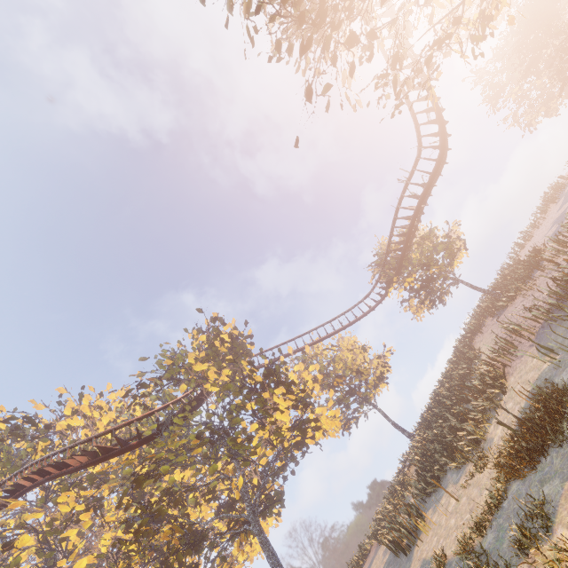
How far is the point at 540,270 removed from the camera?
720 inches

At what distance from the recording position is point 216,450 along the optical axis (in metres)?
16.4

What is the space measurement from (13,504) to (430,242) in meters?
37.3

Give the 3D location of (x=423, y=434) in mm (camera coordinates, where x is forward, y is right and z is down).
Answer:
(23562, 11597, 12481)

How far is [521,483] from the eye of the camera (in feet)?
24.8

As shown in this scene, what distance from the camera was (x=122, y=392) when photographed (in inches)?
1391

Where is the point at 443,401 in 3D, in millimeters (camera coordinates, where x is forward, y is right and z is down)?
(22844, 12814, 9459)

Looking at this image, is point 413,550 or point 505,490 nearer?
point 505,490

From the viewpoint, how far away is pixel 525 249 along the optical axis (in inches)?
1196

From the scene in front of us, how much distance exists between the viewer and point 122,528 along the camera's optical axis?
16.5m

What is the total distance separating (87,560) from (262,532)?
57.3 ft

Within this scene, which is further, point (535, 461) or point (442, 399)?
point (442, 399)

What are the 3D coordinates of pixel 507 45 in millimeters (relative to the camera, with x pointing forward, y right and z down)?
(33656, 26452, -28240)

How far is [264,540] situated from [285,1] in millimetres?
22479

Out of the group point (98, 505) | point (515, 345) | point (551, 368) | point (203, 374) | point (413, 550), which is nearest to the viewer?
point (551, 368)

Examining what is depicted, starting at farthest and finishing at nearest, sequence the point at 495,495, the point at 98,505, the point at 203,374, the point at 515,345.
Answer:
1. the point at 98,505
2. the point at 203,374
3. the point at 515,345
4. the point at 495,495

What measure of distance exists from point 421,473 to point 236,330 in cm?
1627

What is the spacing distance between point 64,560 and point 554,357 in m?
31.1

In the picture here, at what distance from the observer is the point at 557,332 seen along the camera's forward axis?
34.9ft

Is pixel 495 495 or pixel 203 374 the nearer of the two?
pixel 495 495

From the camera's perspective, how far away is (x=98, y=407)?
31797 millimetres

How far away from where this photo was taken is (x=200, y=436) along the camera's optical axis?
1517 cm

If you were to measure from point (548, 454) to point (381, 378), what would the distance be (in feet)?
72.6
